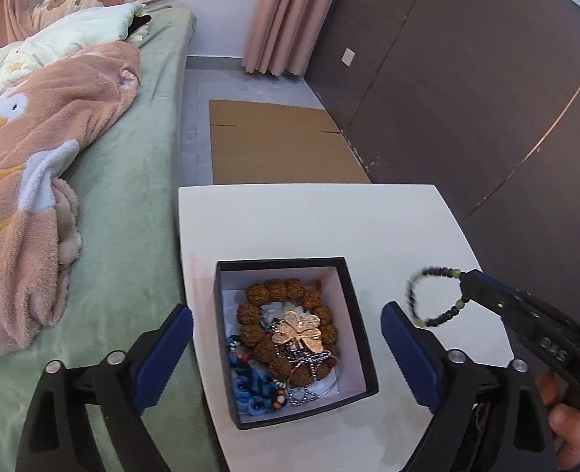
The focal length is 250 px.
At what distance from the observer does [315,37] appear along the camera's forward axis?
123.4 cm

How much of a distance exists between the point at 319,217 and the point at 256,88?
1.364 metres

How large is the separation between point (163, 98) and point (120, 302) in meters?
0.375

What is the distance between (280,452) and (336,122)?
143.6 cm

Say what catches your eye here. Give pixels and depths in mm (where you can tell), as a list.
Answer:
- white bench (327,220): 305 mm
- bed (121,228): 223 mm
- beaded bracelet (436,298)
- gold butterfly brooch (300,330): 192 mm

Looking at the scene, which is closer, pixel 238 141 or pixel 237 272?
pixel 237 272

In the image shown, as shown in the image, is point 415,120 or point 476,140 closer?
point 476,140

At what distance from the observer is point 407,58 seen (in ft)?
2.520

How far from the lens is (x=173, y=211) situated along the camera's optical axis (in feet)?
0.866

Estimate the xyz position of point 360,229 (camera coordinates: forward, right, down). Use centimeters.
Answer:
(31.4, 8.9, -0.8)

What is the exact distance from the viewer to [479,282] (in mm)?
149

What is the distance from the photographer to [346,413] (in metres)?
0.189

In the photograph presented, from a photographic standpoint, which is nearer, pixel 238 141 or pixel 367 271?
pixel 367 271

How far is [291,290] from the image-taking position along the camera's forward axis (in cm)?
21.1

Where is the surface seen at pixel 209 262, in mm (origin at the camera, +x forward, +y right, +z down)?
(233, -77, 25)

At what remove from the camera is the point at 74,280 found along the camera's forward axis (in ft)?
0.578

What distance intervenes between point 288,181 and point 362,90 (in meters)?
0.623

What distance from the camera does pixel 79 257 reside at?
0.189 metres
